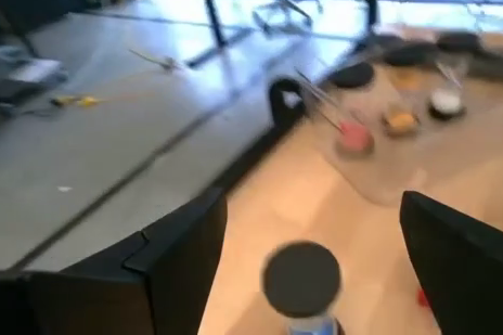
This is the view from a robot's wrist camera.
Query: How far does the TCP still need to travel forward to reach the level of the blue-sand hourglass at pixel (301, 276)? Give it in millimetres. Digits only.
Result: 66
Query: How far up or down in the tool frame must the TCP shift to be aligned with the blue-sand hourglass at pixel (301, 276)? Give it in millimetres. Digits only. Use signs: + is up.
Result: -85
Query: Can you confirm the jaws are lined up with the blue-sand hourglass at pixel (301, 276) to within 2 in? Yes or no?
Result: No.
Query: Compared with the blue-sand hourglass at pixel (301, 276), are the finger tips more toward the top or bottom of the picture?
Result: Top.
